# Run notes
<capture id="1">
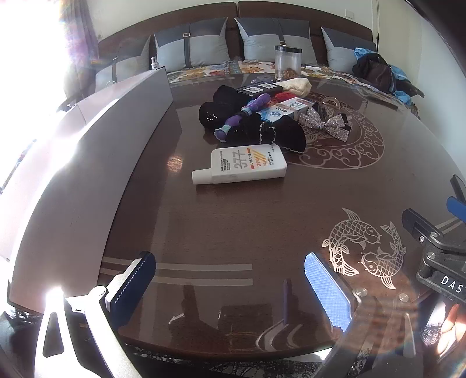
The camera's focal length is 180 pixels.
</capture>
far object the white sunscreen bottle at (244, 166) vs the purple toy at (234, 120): the purple toy
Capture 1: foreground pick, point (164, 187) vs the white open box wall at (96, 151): the white open box wall at (96, 151)
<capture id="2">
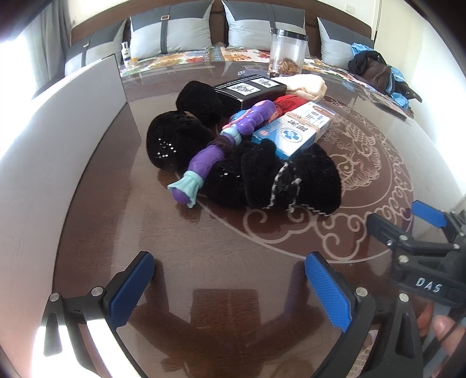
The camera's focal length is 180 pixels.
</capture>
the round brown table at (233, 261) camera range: 11.3 cm
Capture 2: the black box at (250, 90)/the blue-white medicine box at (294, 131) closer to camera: the blue-white medicine box
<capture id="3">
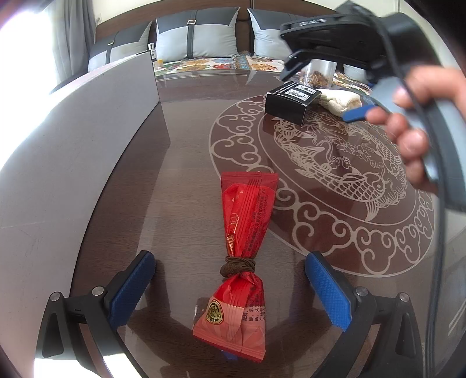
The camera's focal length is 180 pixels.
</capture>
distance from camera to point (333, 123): 24.0 cm
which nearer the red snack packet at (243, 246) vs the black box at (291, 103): the red snack packet
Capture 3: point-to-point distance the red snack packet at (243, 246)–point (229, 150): 11.5 cm
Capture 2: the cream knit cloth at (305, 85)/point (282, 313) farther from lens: the cream knit cloth at (305, 85)
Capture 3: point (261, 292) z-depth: 7.6 cm
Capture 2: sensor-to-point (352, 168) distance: 17.4 cm
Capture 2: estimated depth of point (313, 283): 9.1 cm
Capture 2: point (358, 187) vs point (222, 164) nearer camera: point (222, 164)
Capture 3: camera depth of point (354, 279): 9.9 cm
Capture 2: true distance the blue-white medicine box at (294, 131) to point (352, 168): 8.5 cm
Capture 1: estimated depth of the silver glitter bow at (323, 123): 25.4 cm
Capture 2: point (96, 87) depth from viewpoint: 15.9 cm
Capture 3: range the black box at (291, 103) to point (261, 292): 21.7 cm
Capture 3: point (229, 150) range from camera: 18.3 cm
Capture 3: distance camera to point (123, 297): 6.2 cm
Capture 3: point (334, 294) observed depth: 6.6 cm
